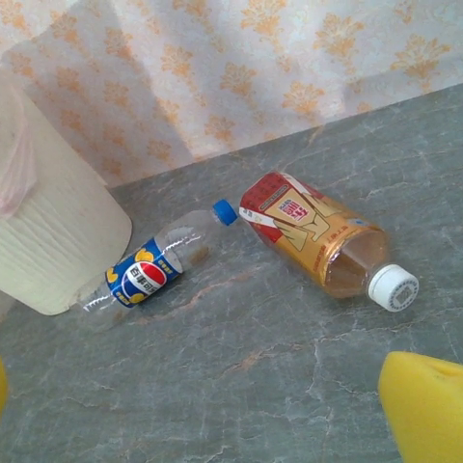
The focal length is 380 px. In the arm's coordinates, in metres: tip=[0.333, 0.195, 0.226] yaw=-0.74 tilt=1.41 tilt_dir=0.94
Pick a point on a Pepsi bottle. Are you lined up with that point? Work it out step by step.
Pepsi bottle: at (183, 241)
Going straight down, the gripper lands: below the picture
Error right in the picture ≈ -0.116 m
Error up in the picture ≈ 0.291 m
Picture right, in the arm's axes = (cos(yaw), sin(yaw)) = (cos(-0.74), sin(-0.74)) = (0.738, -0.674)
Picture up, in the arm's axes = (-sin(yaw), cos(yaw)) = (0.674, 0.738)
Move = error right · picture right + error up · picture up = -0.116 · (0.738, -0.674) + 0.291 · (0.674, 0.738) = (0.111, 0.293) m
Goal = tip + move = (0.333, 0.195) + (0.111, 0.293) = (0.444, 0.488) m
Length of the move = √(0.111² + 0.293²) = 0.313 m
Lined up (within 0.02 m)? 0.313 ≥ 0.02, so no
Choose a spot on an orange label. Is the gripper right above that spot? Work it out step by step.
Orange label: at (308, 226)
Going straight down, the gripper lands: below the picture
Error right in the picture ≈ 0.023 m
Error up in the picture ≈ 0.196 m
Picture right, in the arm's axes = (cos(yaw), sin(yaw)) = (cos(-0.74), sin(-0.74)) = (0.738, -0.674)
Picture up, in the arm's axes = (-sin(yaw), cos(yaw)) = (0.674, 0.738)
Move = error right · picture right + error up · picture up = 0.023 · (0.738, -0.674) + 0.196 · (0.674, 0.738) = (0.149, 0.129) m
Goal = tip + move = (0.333, 0.195) + (0.149, 0.129) = (0.482, 0.324) m
Length of the move = √(0.149² + 0.129²) = 0.197 m
Lined up (within 0.02 m)? 0.197 ≥ 0.02, so no
